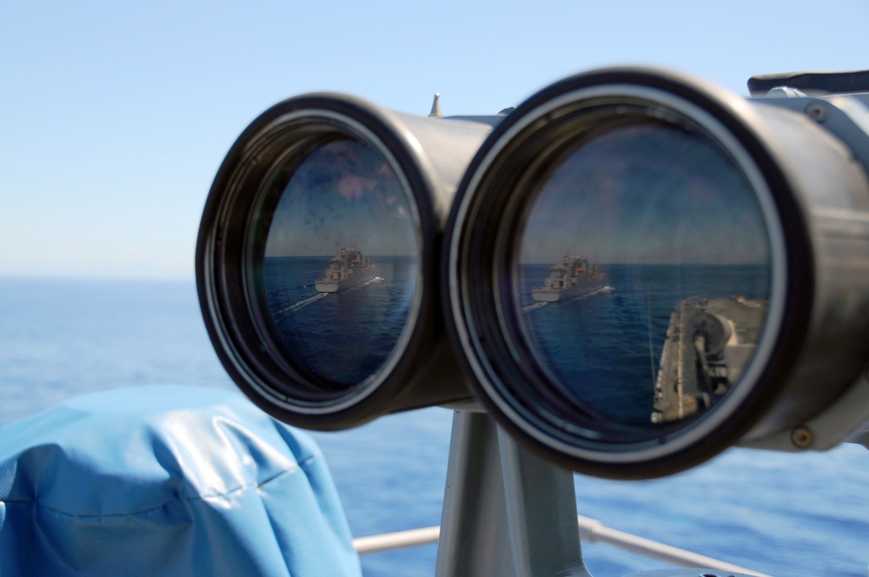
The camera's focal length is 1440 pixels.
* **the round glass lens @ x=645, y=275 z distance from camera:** 23.2 inches
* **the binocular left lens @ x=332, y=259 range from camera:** 26.6 inches
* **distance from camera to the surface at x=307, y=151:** 26.9 inches
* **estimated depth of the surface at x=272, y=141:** 26.1 inches
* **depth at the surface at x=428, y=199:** 23.1 inches
